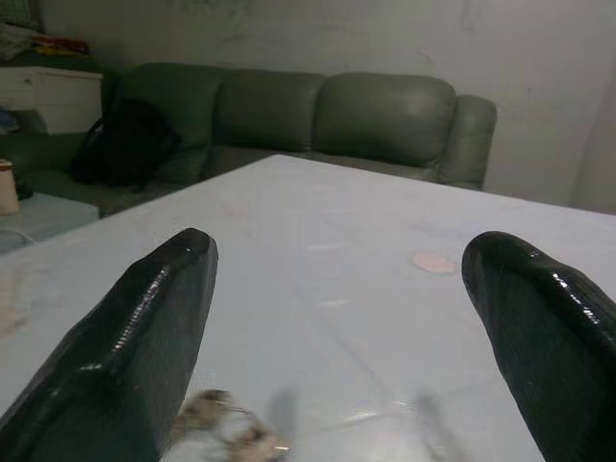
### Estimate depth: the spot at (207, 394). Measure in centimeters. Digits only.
22.4

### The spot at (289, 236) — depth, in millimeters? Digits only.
465

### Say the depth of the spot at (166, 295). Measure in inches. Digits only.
2.7

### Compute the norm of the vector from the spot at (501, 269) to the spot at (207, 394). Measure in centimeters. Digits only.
19.3

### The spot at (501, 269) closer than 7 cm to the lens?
no

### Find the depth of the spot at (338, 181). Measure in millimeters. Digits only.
811

